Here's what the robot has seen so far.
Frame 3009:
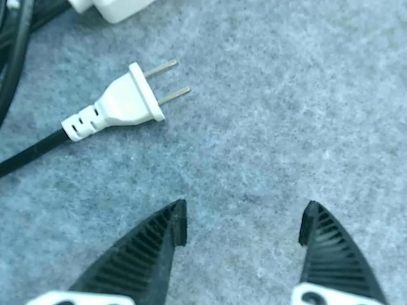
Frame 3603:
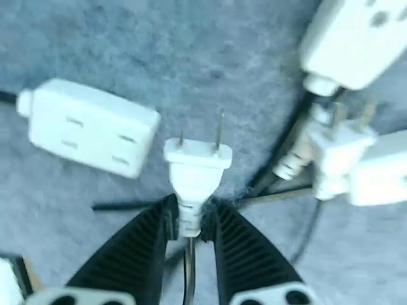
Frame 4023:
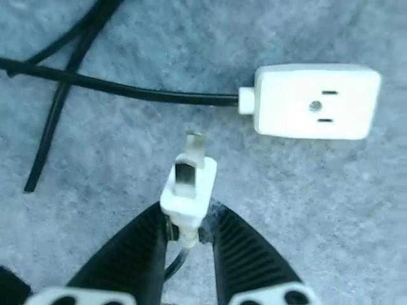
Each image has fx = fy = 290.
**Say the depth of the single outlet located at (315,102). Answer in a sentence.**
From the viewpoint of this photo, the single outlet located at (315,102) is 12.7 cm away.

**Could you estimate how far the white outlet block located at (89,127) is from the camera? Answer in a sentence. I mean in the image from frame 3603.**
The range from the camera to the white outlet block located at (89,127) is 11.5 cm.

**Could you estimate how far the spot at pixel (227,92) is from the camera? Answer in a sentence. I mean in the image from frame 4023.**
The spot at pixel (227,92) has a depth from the camera of 14.2 cm.

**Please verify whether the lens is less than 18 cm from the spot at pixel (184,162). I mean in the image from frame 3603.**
yes

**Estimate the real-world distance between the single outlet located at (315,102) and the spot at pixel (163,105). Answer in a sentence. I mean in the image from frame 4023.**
The distance of the single outlet located at (315,102) from the spot at pixel (163,105) is about 7.2 cm.

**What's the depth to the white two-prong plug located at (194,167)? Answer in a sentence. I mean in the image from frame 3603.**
The camera's distance to the white two-prong plug located at (194,167) comes out to 11.0 cm.

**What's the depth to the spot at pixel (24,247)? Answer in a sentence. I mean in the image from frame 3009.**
The range from the camera to the spot at pixel (24,247) is 11.7 cm.

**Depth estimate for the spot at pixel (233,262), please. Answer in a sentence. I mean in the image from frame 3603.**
The spot at pixel (233,262) has a depth from the camera of 9.1 cm.

